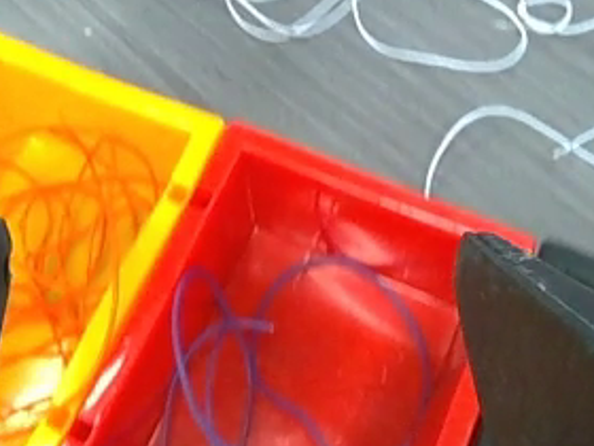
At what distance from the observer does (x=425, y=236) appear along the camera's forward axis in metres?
0.307

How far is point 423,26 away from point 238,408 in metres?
0.209

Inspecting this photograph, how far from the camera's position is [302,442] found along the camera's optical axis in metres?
0.342

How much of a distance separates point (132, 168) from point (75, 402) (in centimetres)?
12.0

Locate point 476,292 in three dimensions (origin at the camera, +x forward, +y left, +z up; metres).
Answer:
(0.142, -0.030, -0.011)

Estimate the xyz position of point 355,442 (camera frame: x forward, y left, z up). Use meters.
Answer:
(0.342, -0.023, -0.087)

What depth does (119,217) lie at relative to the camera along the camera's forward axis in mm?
375

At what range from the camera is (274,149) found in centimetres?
30.7

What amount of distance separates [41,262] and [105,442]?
117mm

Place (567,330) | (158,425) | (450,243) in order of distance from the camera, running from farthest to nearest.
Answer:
(158,425) → (450,243) → (567,330)

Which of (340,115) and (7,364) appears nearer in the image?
(7,364)

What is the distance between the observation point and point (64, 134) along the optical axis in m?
0.363

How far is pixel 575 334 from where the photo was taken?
0.101 metres

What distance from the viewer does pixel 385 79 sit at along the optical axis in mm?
409

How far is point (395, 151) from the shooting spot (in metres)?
0.394

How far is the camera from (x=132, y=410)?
0.301 meters

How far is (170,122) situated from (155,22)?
13.0cm

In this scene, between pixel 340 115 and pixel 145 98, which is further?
pixel 340 115

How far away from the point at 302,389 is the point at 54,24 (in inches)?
8.96

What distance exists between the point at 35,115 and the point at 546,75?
0.798ft

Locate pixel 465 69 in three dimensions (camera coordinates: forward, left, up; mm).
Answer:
(410, -82, 76)

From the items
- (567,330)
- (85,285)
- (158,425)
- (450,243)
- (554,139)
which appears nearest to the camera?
(567,330)

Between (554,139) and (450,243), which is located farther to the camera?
(554,139)
